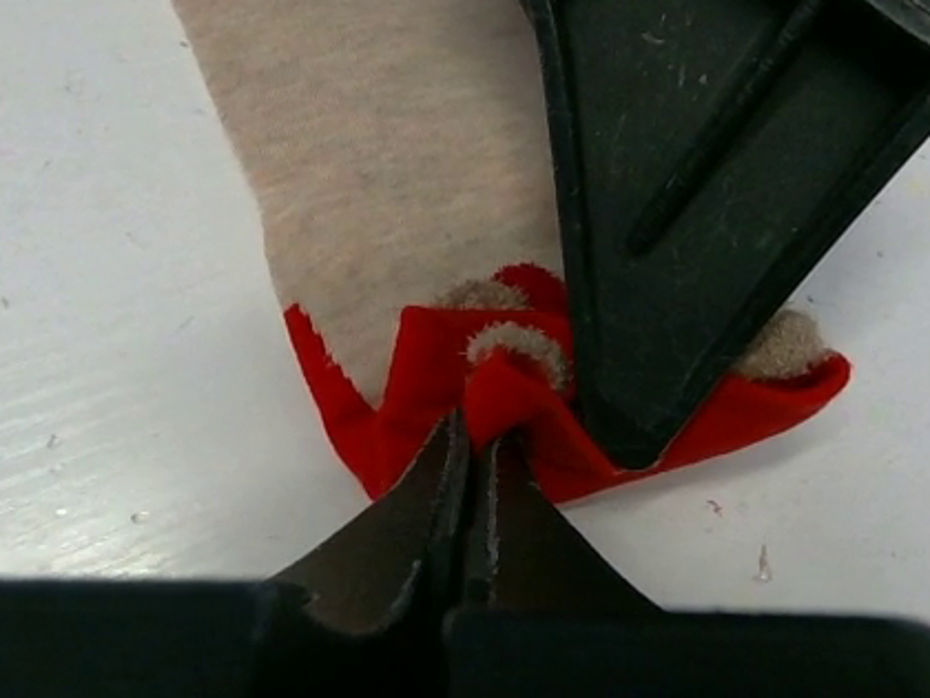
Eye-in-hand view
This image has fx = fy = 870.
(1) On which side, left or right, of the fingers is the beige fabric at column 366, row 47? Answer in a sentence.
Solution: Measured against the claw, the beige fabric at column 366, row 47 lies left.
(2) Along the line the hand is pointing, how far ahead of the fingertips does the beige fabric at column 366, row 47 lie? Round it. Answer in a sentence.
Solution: Projected onto the approach axis, the distance from the fingertips to the beige fabric at column 366, row 47 comes to 0.09 m.
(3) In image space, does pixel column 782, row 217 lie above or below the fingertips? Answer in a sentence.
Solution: Pixel column 782, row 217 appears above the fingertips in the picture.
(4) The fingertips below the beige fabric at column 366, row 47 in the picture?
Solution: Yes.
